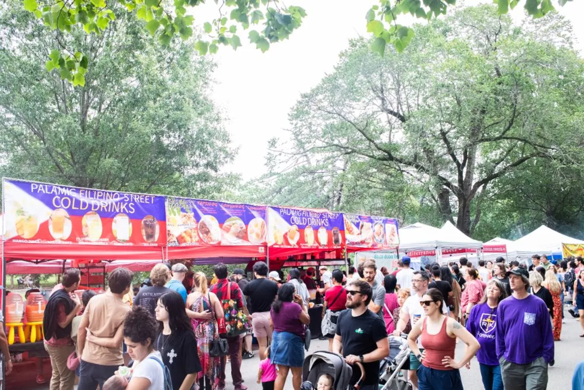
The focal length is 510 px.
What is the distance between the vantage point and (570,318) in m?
18.3

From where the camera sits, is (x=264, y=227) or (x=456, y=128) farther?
(x=456, y=128)

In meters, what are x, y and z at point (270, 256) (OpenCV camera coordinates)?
(-0.57, 1.66, 13.88)

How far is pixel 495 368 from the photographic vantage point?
18.6 feet

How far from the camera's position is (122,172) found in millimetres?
22344

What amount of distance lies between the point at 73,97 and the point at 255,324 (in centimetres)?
1807

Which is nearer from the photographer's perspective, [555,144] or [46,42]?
[46,42]

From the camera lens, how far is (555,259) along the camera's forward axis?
26641 millimetres

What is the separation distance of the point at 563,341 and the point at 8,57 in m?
20.7

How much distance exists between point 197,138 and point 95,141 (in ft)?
14.1

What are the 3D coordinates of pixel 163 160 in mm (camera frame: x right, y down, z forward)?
(-5675, -1542, 22719)

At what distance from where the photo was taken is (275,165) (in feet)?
98.1

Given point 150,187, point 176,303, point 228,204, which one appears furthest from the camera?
point 150,187

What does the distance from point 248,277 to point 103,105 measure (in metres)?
11.7

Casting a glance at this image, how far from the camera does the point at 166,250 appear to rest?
9.79 m

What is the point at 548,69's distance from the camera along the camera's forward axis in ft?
81.7

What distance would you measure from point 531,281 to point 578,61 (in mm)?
24187

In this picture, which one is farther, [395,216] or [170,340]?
[395,216]

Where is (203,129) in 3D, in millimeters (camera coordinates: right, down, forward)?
(-3994, -2946, 23141)

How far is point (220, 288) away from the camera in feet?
25.5

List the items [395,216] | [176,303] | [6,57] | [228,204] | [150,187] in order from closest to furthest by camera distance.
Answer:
[176,303] → [228,204] → [6,57] → [150,187] → [395,216]

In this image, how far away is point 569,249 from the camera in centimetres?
2353

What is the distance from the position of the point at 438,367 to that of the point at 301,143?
2437 cm
